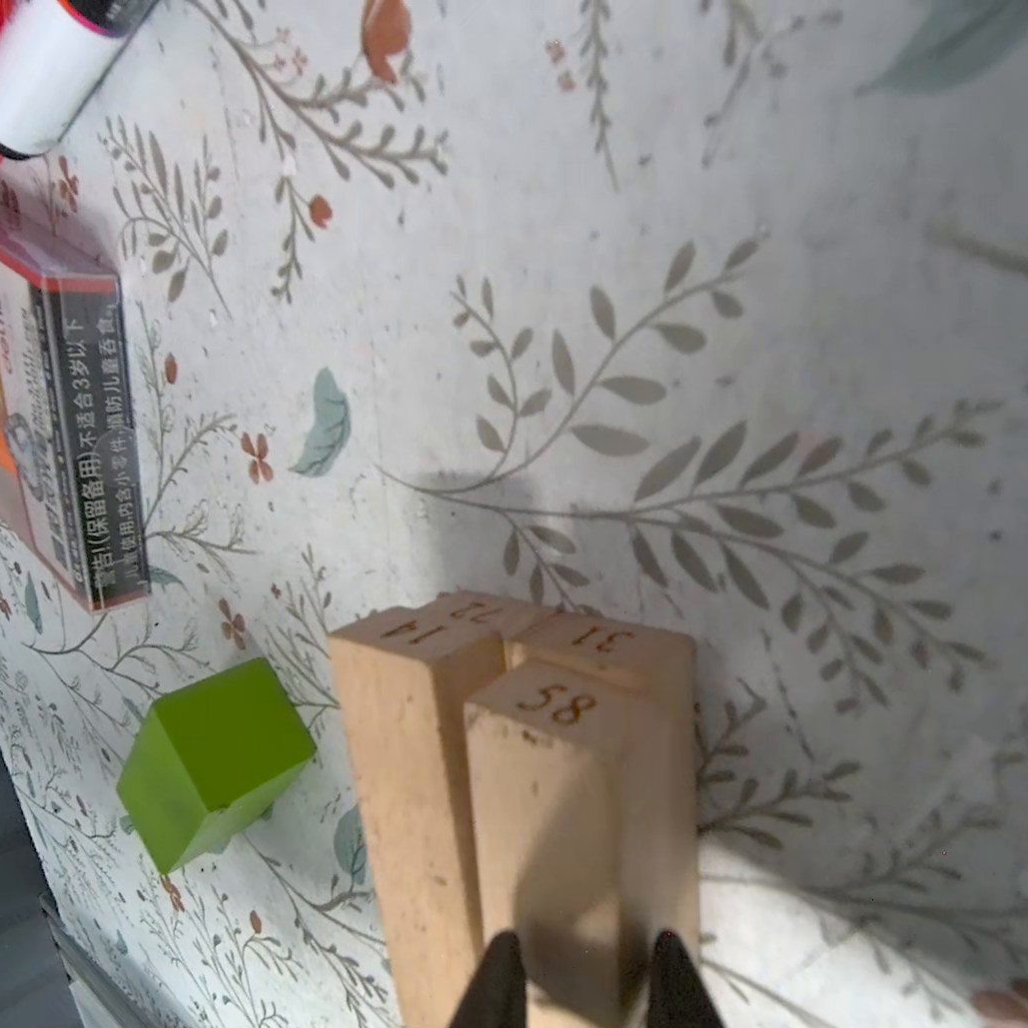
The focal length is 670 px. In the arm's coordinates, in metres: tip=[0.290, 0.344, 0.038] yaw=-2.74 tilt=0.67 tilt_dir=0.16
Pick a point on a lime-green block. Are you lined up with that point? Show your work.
Lime-green block: pixel (224, 746)
Spot straight below the gripper: (578, 970)
Gap right in the picture ≈ -0.114 m
Gap up in the picture ≈ -0.010 m, ignoring height (the point only appears above the landing spot because of the viewpoint)
Picture right, in the arm's axes = (cos(yaw), sin(yaw)) = (cos(-2.74), sin(-2.74)) = (-0.920, -0.391)
Picture up, in the arm's axes = (-sin(yaw), cos(yaw)) = (0.391, -0.920)
Move = gap right × picture right + gap up × picture up = -0.114 × (-0.920, -0.391) + (-0.010) × (0.391, -0.920) = (0.101, 0.054) m
New position = tip + move = (0.290, 0.344) + (0.101, 0.054) = (0.391, 0.398) m
Length of the move = √(0.101² + 0.054²) = 0.115 m
Lined up (within 0.02 m)? 0.115 ≥ 0.02, so no
